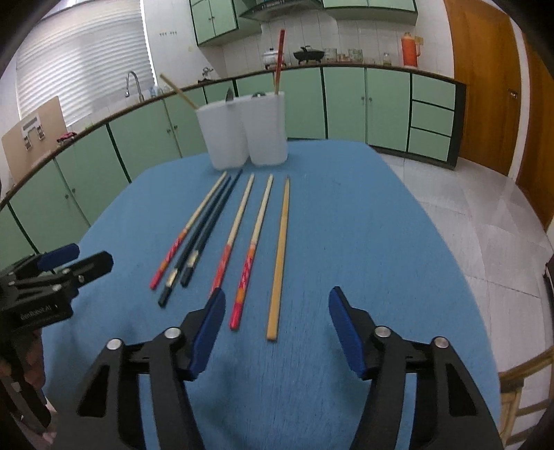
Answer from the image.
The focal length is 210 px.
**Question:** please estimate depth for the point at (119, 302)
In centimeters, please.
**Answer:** 17cm.

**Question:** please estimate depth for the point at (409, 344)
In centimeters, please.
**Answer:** 6cm.

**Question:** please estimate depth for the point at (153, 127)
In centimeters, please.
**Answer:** 124cm.

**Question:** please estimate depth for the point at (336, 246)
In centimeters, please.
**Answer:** 20cm.

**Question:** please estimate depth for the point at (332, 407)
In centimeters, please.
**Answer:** 9cm.

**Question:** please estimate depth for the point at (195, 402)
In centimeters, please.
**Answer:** 10cm.

